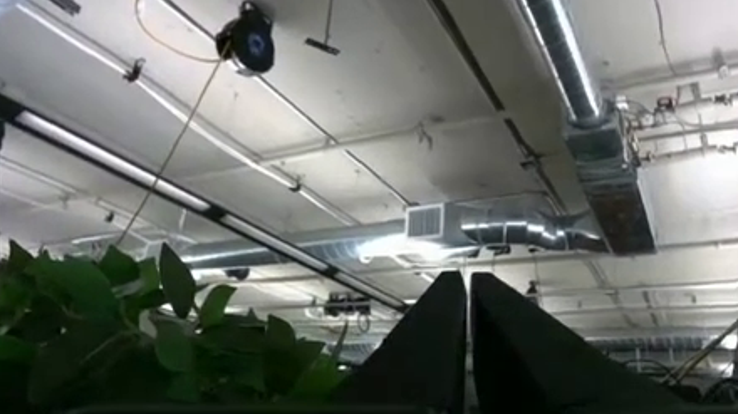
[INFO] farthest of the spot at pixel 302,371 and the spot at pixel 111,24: The spot at pixel 111,24
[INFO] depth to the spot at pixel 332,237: 4.46 meters
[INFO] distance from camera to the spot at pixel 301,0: 2.45 meters
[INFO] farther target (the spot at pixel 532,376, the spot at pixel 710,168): The spot at pixel 710,168
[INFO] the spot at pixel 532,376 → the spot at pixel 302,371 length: 0.23 meters
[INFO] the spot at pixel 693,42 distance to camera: 2.33 meters
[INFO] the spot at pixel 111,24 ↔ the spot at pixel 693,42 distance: 2.74 meters
